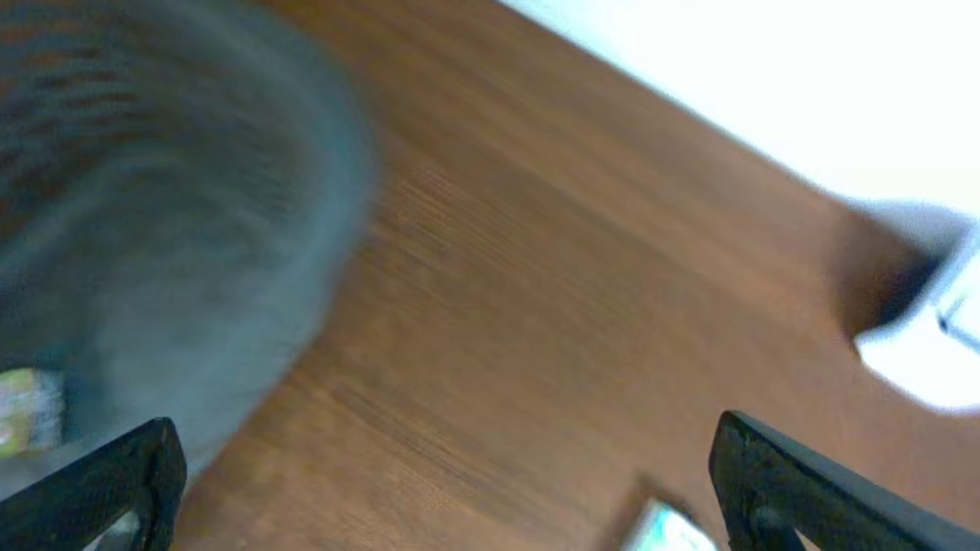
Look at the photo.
Operator: How far is the grey perforated basket near (146, 172) in front of your fingers, counting only the direction they point in centimetres?
Robot: 35.5 cm.
Operator: To grab the grey perforated basket near (146, 172), do I steer left or right?
Robot: Left for the grey perforated basket near (146, 172).
